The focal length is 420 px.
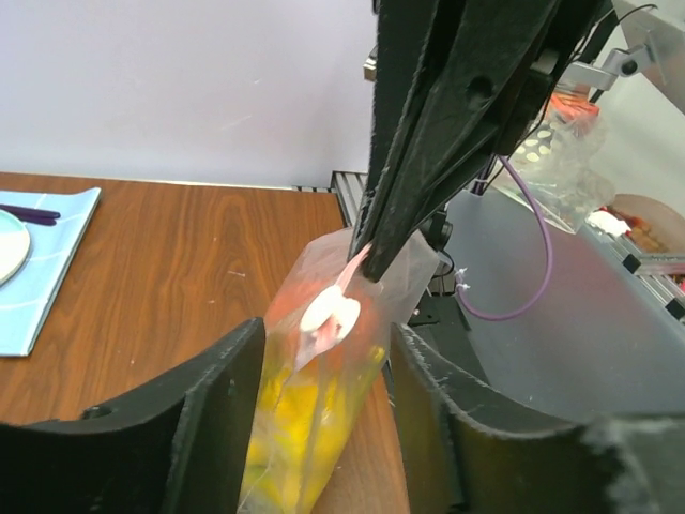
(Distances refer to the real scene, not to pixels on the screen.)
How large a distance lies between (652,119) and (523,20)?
6.537 feet

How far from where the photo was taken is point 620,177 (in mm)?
1823

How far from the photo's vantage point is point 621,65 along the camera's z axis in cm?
75.4

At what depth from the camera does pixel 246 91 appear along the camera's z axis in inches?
27.62

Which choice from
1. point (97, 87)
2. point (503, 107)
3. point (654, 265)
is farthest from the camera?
point (654, 265)

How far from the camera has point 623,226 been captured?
0.870 meters

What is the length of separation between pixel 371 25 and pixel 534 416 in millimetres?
722

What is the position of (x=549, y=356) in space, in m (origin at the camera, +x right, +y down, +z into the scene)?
(0.275, 0.131, 0.570)

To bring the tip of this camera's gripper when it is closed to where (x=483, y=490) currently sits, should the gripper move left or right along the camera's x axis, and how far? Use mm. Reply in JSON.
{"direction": "right", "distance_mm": 27}

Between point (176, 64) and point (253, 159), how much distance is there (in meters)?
0.200

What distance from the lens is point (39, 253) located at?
0.539 metres

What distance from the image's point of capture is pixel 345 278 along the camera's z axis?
0.154 meters

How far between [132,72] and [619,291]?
883mm

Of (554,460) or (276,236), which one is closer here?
(554,460)

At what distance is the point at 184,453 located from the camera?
0.242 ft

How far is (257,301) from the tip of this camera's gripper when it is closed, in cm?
42.4

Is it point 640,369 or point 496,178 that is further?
point 496,178

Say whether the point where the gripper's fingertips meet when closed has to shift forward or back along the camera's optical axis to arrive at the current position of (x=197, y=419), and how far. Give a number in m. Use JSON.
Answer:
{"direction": "back", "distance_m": 0.069}

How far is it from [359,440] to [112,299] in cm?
34.3

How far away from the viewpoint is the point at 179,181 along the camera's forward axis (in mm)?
738

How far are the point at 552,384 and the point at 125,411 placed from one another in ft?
1.861

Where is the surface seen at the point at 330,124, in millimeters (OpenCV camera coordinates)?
(-36, -251, 770)

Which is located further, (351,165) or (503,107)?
(351,165)

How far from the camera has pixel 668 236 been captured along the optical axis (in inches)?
61.81

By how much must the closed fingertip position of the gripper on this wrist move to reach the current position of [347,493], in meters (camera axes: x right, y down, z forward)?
(0.006, 0.197, 0.247)

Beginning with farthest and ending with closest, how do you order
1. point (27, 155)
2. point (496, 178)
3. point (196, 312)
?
point (496, 178)
point (27, 155)
point (196, 312)

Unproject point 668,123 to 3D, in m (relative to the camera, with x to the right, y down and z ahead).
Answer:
(1.237, -0.530, 1.599)
